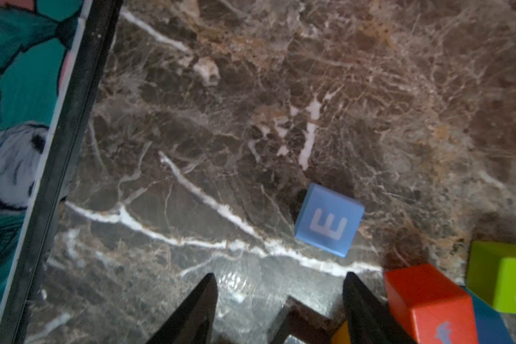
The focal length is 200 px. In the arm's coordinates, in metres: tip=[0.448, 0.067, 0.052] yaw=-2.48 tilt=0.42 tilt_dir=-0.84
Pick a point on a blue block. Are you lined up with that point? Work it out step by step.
Blue block: at (330, 214)
Spot straight below the gripper: (281, 252)
Gap right in the image ≈ 0.027 m
Gap up in the image ≈ 0.027 m
Image right, in the arm's axes = (cos(yaw), sin(yaw)) = (cos(-2.48), sin(-2.48)) = (-0.789, -0.614)
Image up, in the arm's axes = (-sin(yaw), cos(yaw)) = (0.614, -0.789)
Move = gap right × image right + gap up × image up = 0.027 × (-0.789, -0.614) + 0.027 × (0.614, -0.789) = (-0.005, -0.038) m
New position = tip + move = (0.448, 0.067) + (-0.005, -0.038) = (0.443, 0.029) m
Length of the move = √((-0.005)² + (-0.038)²) = 0.038 m
Lined up (within 0.02 m)? 0.038 ≥ 0.02, so no
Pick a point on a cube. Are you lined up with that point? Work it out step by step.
Cube: at (512, 277)
Spot straight below the gripper: (281, 252)
Gap right in the image ≈ 0.119 m
Gap up in the image ≈ -0.002 m
Image right, in the arm's axes = (cos(yaw), sin(yaw)) = (cos(-2.48), sin(-2.48)) = (-0.789, -0.614)
Image up, in the arm's axes = (-sin(yaw), cos(yaw)) = (0.614, -0.789)
Move = gap right × image right + gap up × image up = 0.119 × (-0.789, -0.614) + (-0.002) × (0.614, -0.789) = (-0.095, -0.071) m
New position = tip + move = (0.448, 0.067) + (-0.095, -0.071) = (0.353, -0.004) m
Length of the move = √((-0.095)² + (-0.071)²) = 0.119 m
Lined up (within 0.02 m)? 0.119 ≥ 0.02, so no
